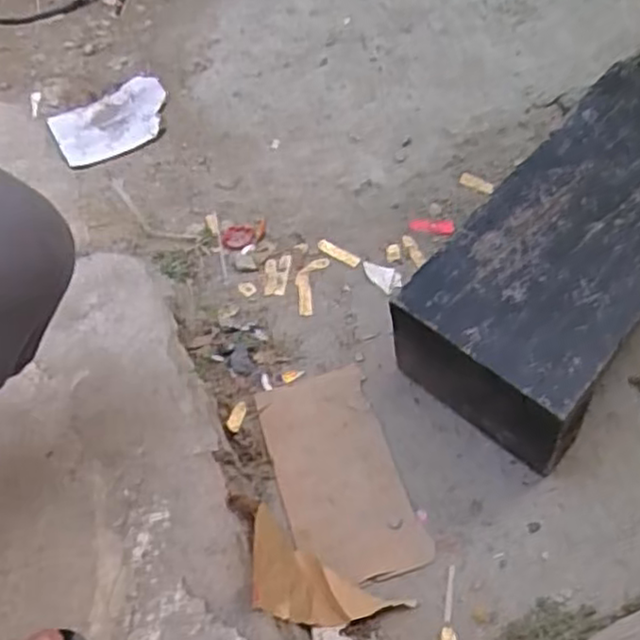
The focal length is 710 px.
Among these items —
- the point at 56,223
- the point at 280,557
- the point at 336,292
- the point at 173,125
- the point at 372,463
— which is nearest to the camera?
the point at 56,223

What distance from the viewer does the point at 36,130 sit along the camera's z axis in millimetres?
1034

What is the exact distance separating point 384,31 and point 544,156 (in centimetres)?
41.2

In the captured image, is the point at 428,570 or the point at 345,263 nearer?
the point at 428,570

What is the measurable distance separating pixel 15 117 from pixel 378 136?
1.744 ft

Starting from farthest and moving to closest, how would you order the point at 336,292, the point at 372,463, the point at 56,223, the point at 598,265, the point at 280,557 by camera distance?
the point at 336,292 > the point at 372,463 > the point at 598,265 > the point at 280,557 > the point at 56,223

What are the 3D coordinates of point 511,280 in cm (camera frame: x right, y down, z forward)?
(17.9, -3.7, 65.7)

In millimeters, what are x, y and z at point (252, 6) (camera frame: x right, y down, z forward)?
(-100, -470, 1074)

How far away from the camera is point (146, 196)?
0.977 metres

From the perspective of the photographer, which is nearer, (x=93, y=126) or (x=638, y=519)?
(x=638, y=519)

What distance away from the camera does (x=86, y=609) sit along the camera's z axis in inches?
21.73

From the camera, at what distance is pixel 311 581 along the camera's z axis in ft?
2.130

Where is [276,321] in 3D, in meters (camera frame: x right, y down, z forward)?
(-0.051, 0.002, 0.843)

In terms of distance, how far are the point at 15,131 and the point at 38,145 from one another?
0.147ft

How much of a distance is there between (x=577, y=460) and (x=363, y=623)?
26.1 cm

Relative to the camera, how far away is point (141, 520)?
604mm

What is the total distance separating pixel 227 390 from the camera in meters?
0.787

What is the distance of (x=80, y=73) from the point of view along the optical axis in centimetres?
110.7

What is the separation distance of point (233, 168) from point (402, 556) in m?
0.557

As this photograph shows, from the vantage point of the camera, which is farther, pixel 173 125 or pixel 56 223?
pixel 173 125

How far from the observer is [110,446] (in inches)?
26.06

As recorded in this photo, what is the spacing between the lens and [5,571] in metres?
0.591

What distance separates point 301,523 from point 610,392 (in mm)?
347
